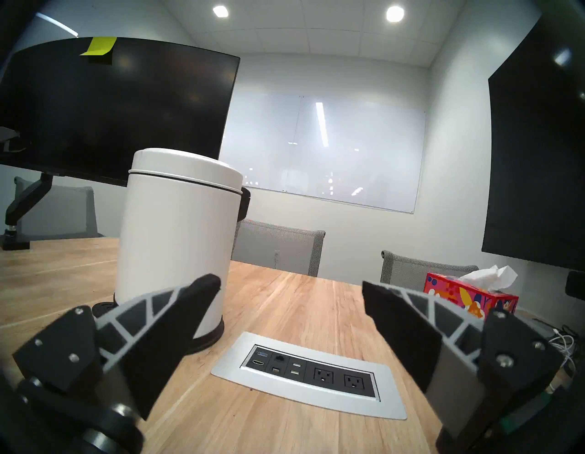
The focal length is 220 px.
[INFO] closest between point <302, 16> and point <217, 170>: point <217, 170>
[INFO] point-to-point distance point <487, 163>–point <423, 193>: 106.5 cm
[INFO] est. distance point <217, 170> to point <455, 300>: 62.5 cm
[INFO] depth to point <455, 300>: 51.0 cm
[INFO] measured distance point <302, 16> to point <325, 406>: 299.5 cm
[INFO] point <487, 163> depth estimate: 117.8 cm
